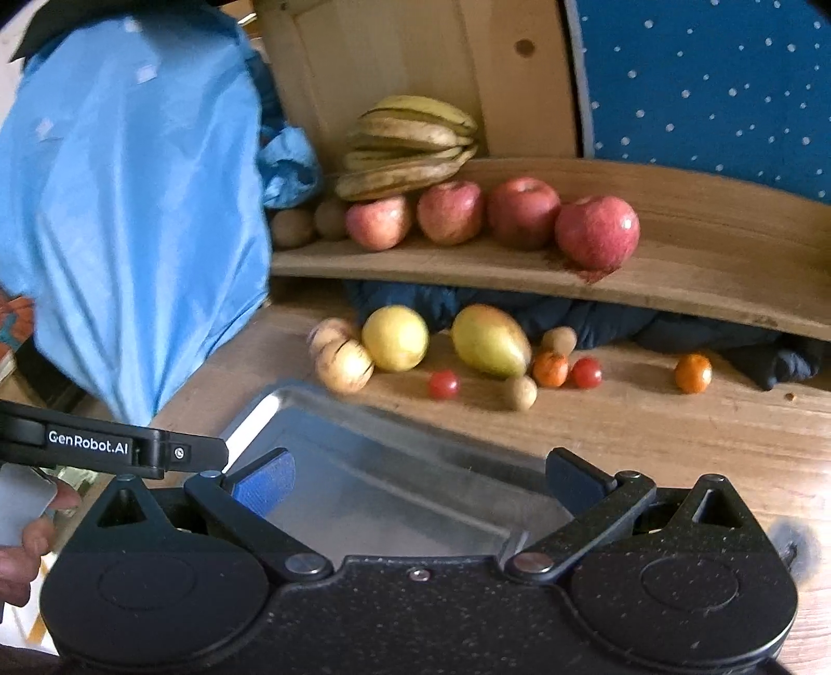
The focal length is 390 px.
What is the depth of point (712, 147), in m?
0.239
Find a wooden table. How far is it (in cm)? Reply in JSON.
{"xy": [675, 431], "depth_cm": 23.6}
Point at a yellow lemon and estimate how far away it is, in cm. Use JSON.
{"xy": [396, 338], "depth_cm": 31.8}
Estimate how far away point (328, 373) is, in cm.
31.2
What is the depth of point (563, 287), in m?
0.291
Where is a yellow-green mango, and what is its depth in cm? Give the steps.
Location: (491, 340)
Edge pixels: (452, 327), (531, 356)
Span in pixels = √((531 − 452)² + (356 − 327)²) = 84 px
True span ≈ 6.8 cm
Distance from the camera = focal length × true span / span in pixels = 390 × 6.8 / 84 = 31.6 cm
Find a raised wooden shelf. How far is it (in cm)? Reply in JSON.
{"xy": [468, 270], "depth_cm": 32.7}
